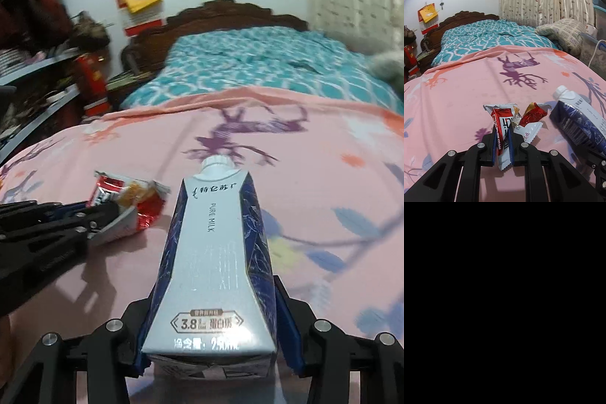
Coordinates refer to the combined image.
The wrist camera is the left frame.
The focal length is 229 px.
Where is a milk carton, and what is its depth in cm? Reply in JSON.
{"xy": [214, 257], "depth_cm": 9.1}
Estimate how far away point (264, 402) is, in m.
0.091
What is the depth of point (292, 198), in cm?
19.3
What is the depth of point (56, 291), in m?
0.149
